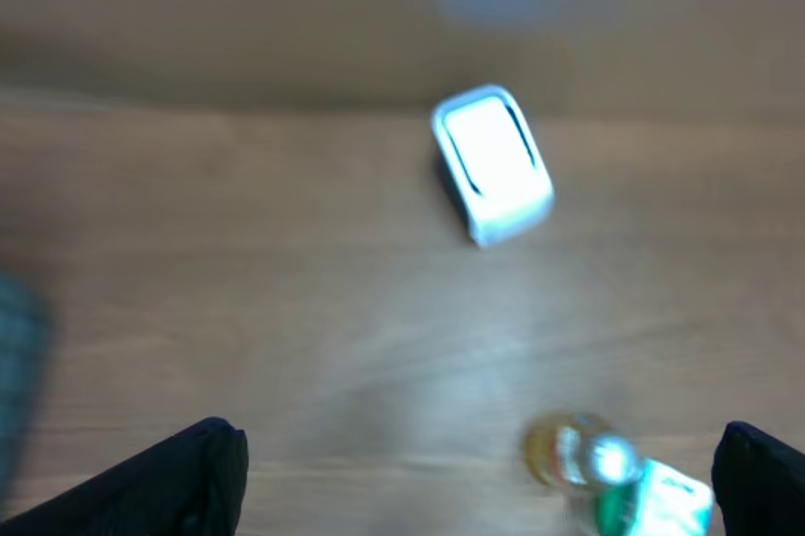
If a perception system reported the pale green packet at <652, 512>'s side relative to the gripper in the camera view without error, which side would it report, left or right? Right.
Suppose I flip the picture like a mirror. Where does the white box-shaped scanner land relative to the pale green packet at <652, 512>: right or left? Right.
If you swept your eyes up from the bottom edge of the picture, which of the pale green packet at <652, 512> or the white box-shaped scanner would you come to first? The pale green packet.
